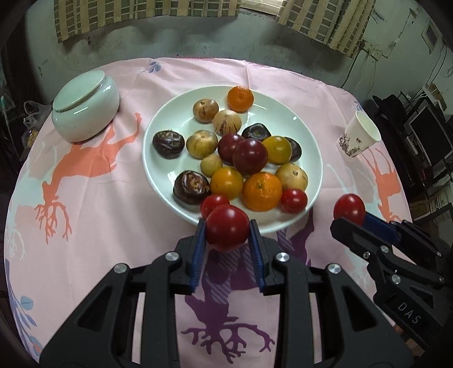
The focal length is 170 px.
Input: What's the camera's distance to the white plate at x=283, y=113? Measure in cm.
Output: Depth: 28.3 centimetres.
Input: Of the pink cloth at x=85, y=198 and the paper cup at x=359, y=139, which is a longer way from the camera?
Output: The paper cup is further away.
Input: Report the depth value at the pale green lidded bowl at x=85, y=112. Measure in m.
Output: Looks like 0.183 metres.
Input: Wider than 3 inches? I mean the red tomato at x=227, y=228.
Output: no
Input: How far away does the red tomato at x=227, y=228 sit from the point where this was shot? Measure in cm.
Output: The red tomato at x=227, y=228 sits about 10.5 centimetres away.
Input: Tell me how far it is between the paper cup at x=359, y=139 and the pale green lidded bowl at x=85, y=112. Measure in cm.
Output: Straight line: 45.6 centimetres.
